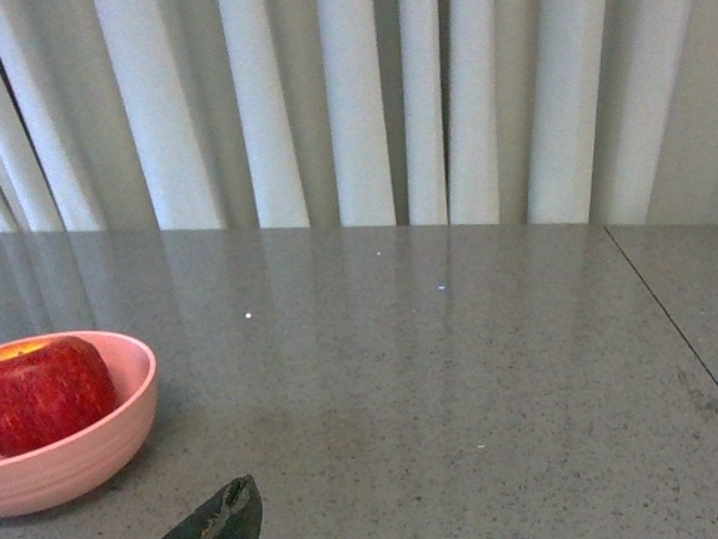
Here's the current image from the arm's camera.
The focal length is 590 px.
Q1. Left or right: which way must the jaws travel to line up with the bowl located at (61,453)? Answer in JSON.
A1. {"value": "left"}

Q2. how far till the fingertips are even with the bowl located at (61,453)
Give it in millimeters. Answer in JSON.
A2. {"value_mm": 143}

